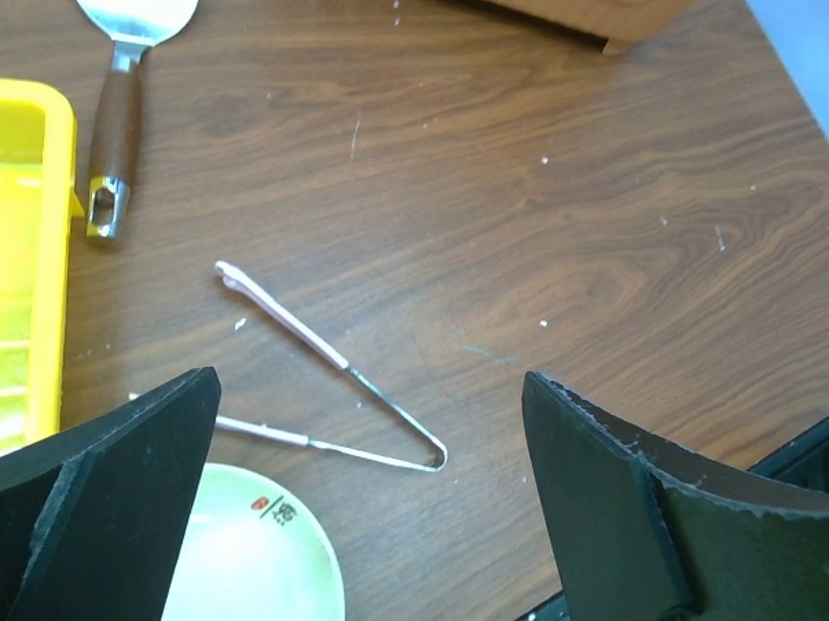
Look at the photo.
[INFO] nearer jaws the shallow yellow tray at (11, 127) vs the small printed plate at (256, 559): small printed plate
[INFO] the metal spatula left or right of hand: left
[INFO] jaw tips to the metal spatula forward along the gripper's axis (centimetres): 30.5
